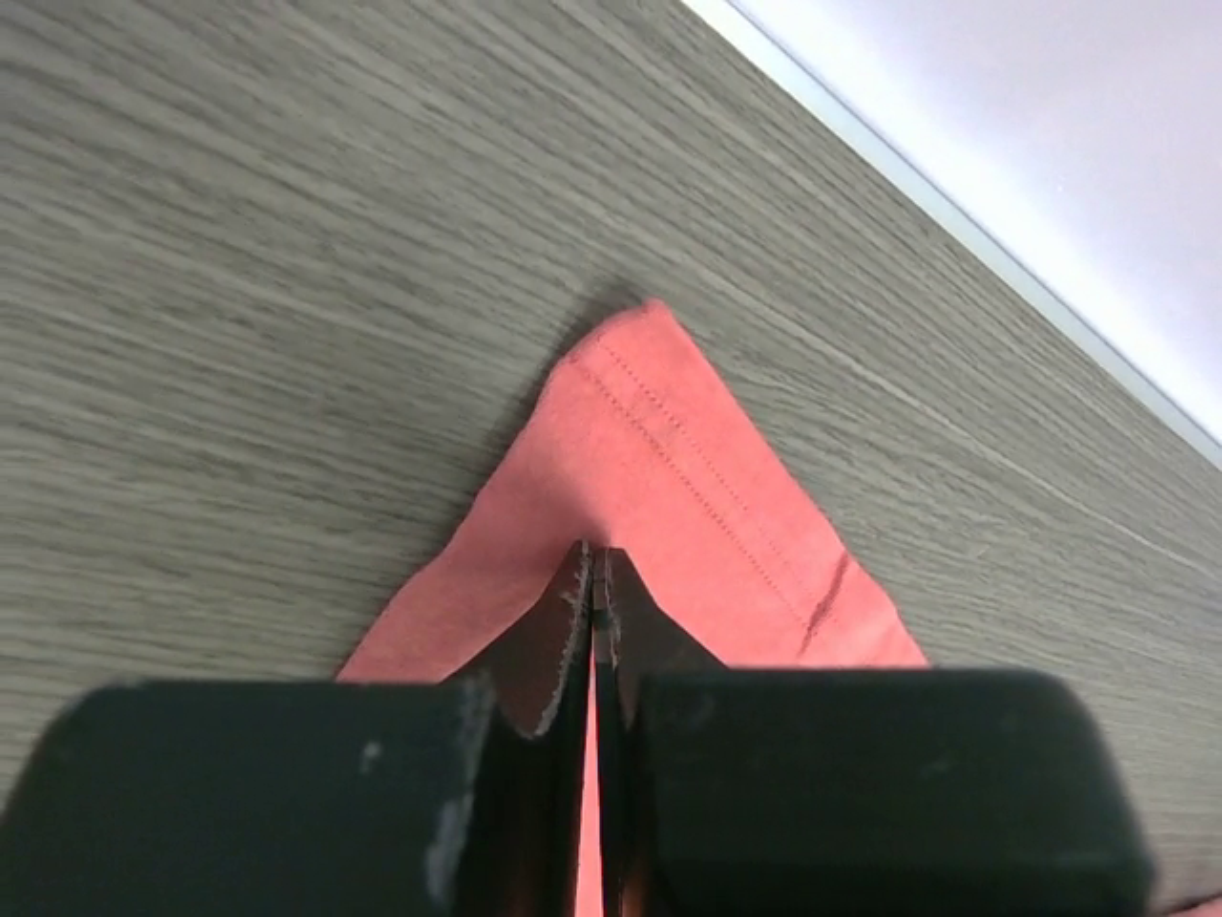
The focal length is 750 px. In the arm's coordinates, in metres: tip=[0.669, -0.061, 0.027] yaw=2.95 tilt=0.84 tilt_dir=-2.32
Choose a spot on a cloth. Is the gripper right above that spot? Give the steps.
Cloth: pixel (638, 457)
Going straight down, the gripper lands at: (583, 547)
Error right in the image ≈ 0.012 m
Error up in the image ≈ 0.019 m
Image right, in the arm's axes = (cos(yaw), sin(yaw)) = (cos(2.95), sin(2.95)) = (-0.982, 0.190)
Image up, in the arm's axes = (-sin(yaw), cos(yaw)) = (-0.190, -0.982)
Move = error right * image right + error up * image up = 0.012 * (-0.982, 0.190) + 0.019 * (-0.190, -0.982) = (-0.015, -0.016) m
Goal = tip + move = (0.669, -0.061) + (-0.015, -0.016) = (0.654, -0.077) m
Distance to move = sqrt((-0.015)^2 + (-0.016)^2) = 0.022 m
Lined up (within 0.02 m)? 0.022 >= 0.02, so no
